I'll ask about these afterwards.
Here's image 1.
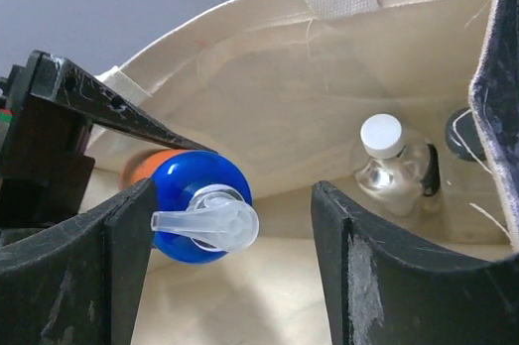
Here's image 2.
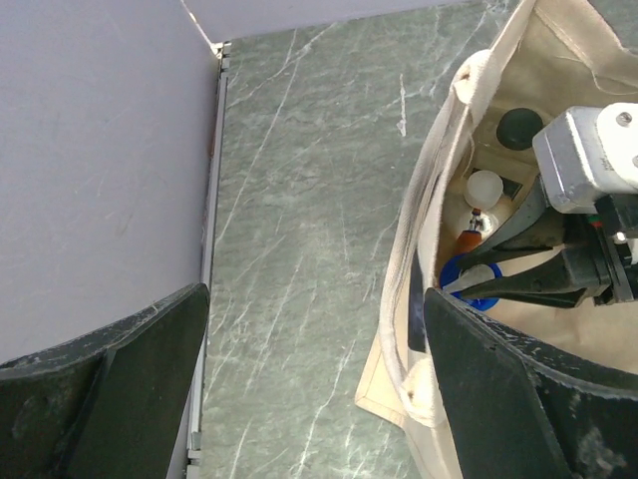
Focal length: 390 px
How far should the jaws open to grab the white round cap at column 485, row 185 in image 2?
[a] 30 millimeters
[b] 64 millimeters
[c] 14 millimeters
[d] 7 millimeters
a
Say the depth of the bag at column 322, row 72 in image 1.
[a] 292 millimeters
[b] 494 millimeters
a
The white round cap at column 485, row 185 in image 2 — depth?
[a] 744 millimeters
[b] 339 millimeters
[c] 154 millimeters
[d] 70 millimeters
b
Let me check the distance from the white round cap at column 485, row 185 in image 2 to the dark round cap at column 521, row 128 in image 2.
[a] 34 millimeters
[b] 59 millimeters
b
